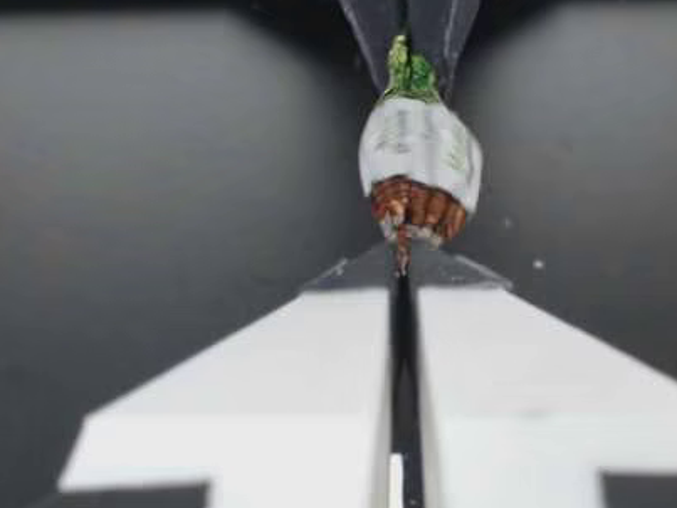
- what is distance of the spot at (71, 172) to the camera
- The camera sees the spot at (71, 172) at a depth of 49.9 centimeters.
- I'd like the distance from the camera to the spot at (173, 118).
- The distance between the lens and the spot at (173, 118) is 52.4 centimeters.
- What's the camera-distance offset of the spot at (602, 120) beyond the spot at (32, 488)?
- Relative to the spot at (32, 488), the spot at (602, 120) is further back by 12.4 centimeters.
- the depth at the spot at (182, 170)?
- The camera is separated from the spot at (182, 170) by 49.5 centimeters.
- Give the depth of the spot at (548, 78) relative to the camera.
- In camera coordinates, the spot at (548, 78) has a depth of 52.8 centimeters.
